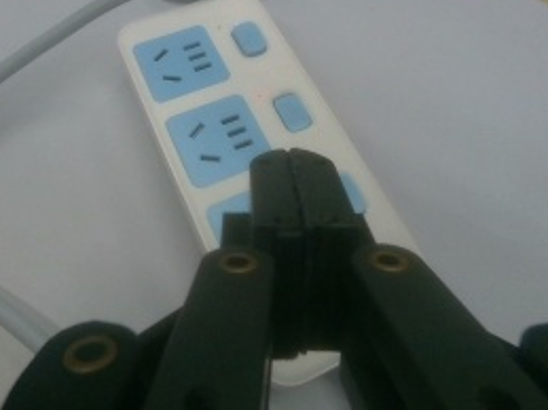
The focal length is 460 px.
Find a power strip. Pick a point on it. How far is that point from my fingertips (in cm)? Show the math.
Where the fingertips would meet: pixel (283, 182), depth ≈ 11.2 cm
Power strip: pixel (233, 104), depth ≈ 19.0 cm
Forward = object depth − fingertip depth = 19.0 − 11.2 = 7.8 cm
Right of the fingertips ≈ -1.4 cm
Down from the fingertips ≈ -2.8 cm
Total distance = √(forward² + right² + down²) = √(7.8² + (-1.4)² + (-2.8)²) = 8.4 cm
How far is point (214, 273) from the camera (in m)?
0.070
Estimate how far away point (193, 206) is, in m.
0.170
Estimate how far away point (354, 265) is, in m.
0.073
